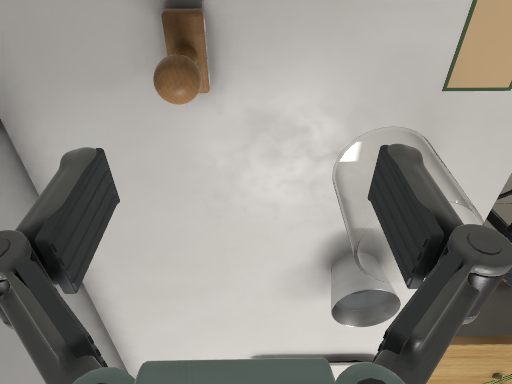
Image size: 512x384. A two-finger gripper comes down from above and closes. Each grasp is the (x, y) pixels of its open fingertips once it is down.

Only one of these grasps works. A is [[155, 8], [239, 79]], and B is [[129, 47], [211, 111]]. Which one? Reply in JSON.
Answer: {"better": "B", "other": "slips"}

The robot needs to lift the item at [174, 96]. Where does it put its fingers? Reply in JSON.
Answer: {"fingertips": [[144, 53], [217, 86]]}

